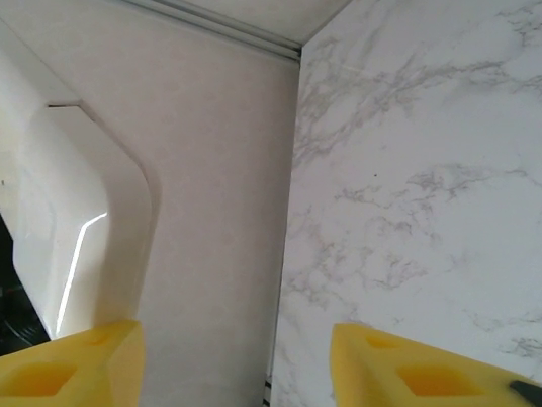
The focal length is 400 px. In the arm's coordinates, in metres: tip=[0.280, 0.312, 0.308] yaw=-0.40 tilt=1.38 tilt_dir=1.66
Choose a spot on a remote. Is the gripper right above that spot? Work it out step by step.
Remote: at (42, 215)
Going straight down, the gripper lands at: (236, 341)
Gap right in the picture ≈ 0.006 m, ignoring height (the point only appears left of the landing spot because of the viewpoint)
Gap up in the picture ≈ 0.020 m
Picture right, in the arm's axes = (cos(yaw), sin(yaw)) = (cos(-0.40), sin(-0.40)) = (0.921, -0.389)
Picture up, in the arm's axes = (-sin(yaw), cos(yaw)) = (0.389, 0.921)
Move = gap right × picture right + gap up × picture up = 0.006 × (0.921, -0.389) + 0.020 × (0.389, 0.921) = (0.013, 0.016) m
Target = tip + move = (0.280, 0.312) + (0.013, 0.016) = (0.293, 0.328) m
Distance to move = √(0.013² + 0.016²) = 0.021 m
Lined up (within 0.02 m)? 0.021 ≥ 0.02, so no
